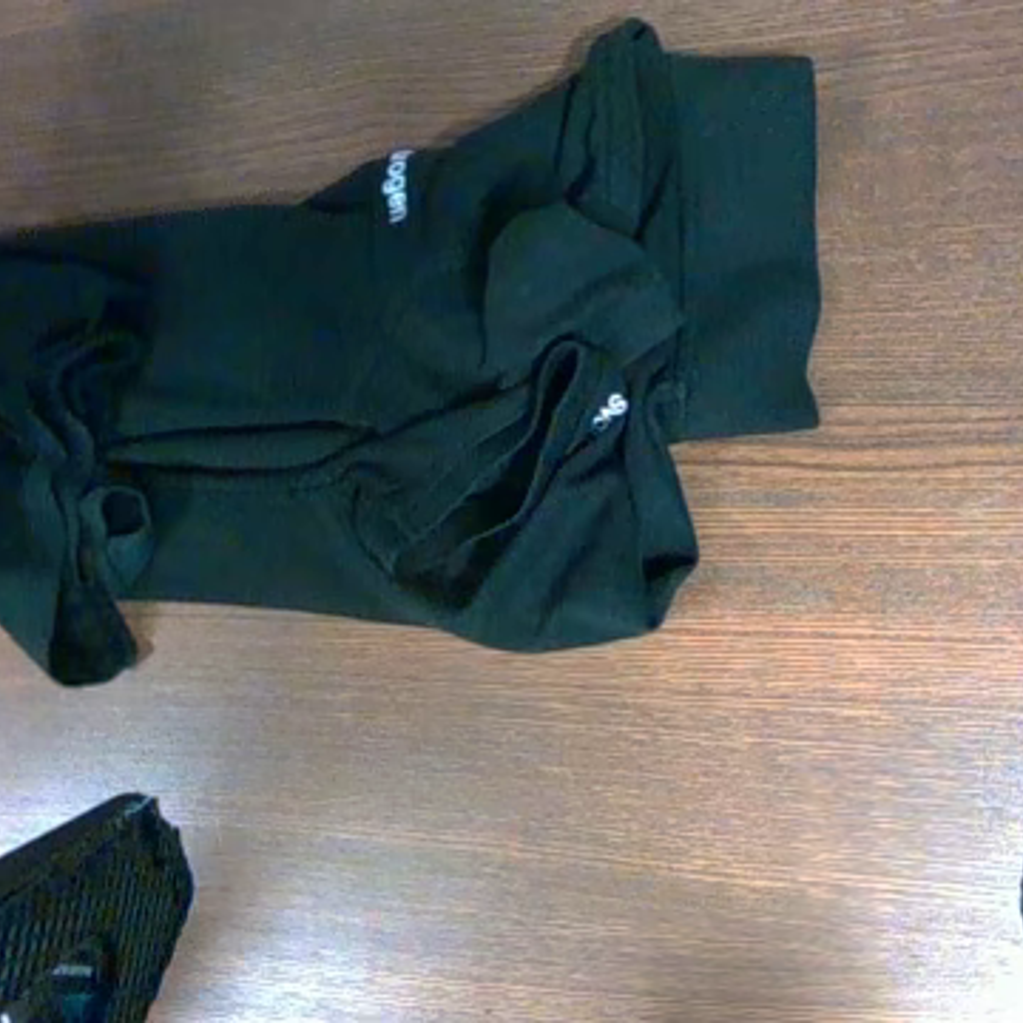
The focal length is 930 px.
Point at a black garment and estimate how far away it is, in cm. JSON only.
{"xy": [333, 402], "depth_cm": 44.6}
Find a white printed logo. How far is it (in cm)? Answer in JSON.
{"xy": [402, 154], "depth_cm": 44.9}
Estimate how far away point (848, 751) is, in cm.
39.0
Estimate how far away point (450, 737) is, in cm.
43.4
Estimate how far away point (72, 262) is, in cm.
48.7
